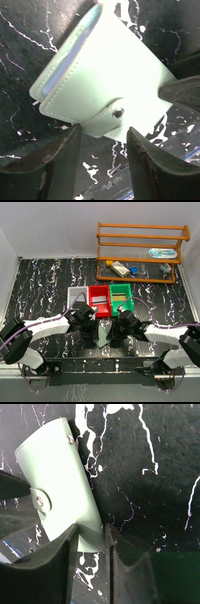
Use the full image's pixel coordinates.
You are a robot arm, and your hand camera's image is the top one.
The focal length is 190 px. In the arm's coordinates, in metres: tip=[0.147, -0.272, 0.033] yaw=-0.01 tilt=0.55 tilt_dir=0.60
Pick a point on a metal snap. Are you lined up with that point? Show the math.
Metal snap: pixel (118, 112)
Going straight down, the gripper lands at: (100, 127)
Offset right in the picture ≈ 0.014 m
Offset up in the picture ≈ 0.012 m
Picture right, in the arm's axes = (cos(yaw), sin(yaw)) = (cos(-0.01), sin(-0.01)) = (1.000, -0.010)
Picture up, in the arm's axes = (-sin(yaw), cos(yaw)) = (0.010, 1.000)
Move = offset right * picture right + offset up * picture up = 0.014 * (1.000, -0.010) + 0.012 * (0.010, 1.000) = (0.014, 0.012) m
New position = tip + move = (0.147, -0.272) + (0.014, 0.012) = (0.161, -0.260) m
Length of the move = sqrt(0.014^2 + 0.012^2) = 0.018 m
Lined up (within 0.02 m)? 0.018 < 0.02, so yes
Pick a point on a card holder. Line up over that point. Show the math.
Card holder: pixel (98, 78)
Going straight down, the gripper lands at: (100, 127)
Offset right in the picture ≈ 0.000 m
Offset up in the picture ≈ 0.043 m
Picture right, in the arm's axes = (cos(yaw), sin(yaw)) = (cos(-0.01), sin(-0.01)) = (1.000, -0.010)
Picture up, in the arm's axes = (-sin(yaw), cos(yaw)) = (0.010, 1.000)
Move = offset right * picture right + offset up * picture up = 0.000 * (1.000, -0.010) + 0.043 * (0.010, 1.000) = (0.000, 0.043) m
New position = tip + move = (0.147, -0.272) + (0.000, 0.043) = (0.147, -0.229) m
Length of the move = sqrt(0.000^2 + 0.043^2) = 0.043 m
Lined up already (within 0.02 m)? 0.043 >= 0.02, so no
